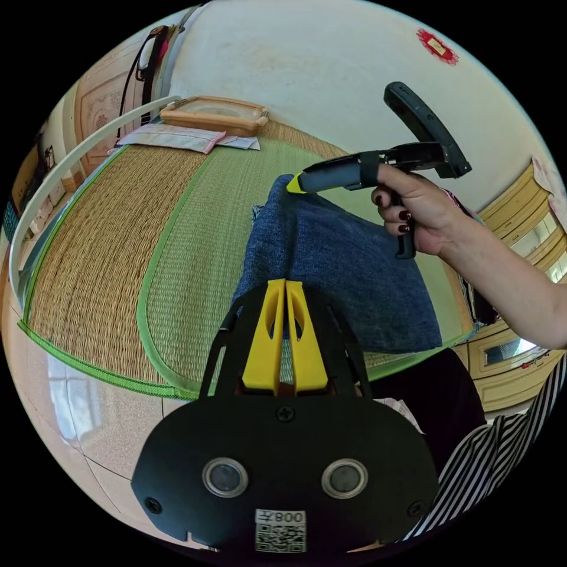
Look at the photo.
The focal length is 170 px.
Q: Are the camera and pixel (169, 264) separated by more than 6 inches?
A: yes
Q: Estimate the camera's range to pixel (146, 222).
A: 11.3 inches
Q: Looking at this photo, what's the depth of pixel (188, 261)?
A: 11.6 inches
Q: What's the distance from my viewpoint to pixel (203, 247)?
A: 12.6 inches
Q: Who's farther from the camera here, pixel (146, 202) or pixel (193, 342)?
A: pixel (146, 202)
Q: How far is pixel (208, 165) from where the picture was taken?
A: 16.8 inches
